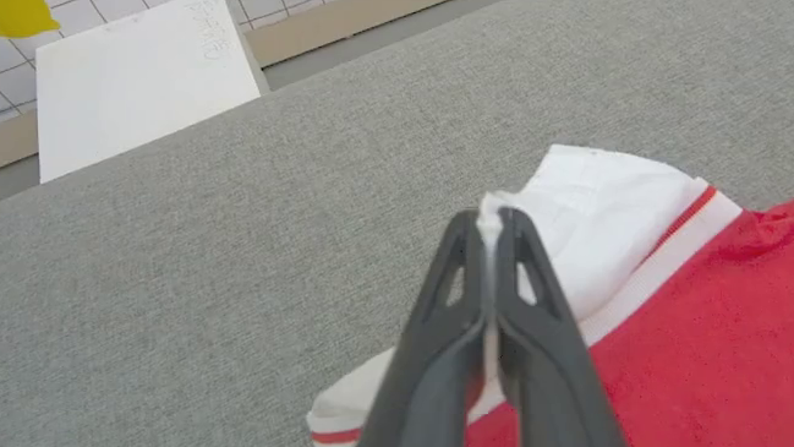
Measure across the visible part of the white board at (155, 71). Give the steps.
Physical span: about 22.7 cm
Edges: (38, 116), (245, 37)
Span in the image = sqrt((245 - 38)^2 + (116 - 37)^2) = 222 px
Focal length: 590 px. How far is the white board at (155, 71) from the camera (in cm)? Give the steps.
Distance = focal length * physical span / span in the image = 590 * 22.7 / 222 = 60.3 cm
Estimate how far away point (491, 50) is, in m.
0.295
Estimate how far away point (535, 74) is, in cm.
27.9
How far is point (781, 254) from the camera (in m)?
0.207
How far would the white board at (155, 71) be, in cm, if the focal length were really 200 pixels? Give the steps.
Distance = focal length * physical span / span in the image = 200 * 22.7 / 222 = 20.5 cm
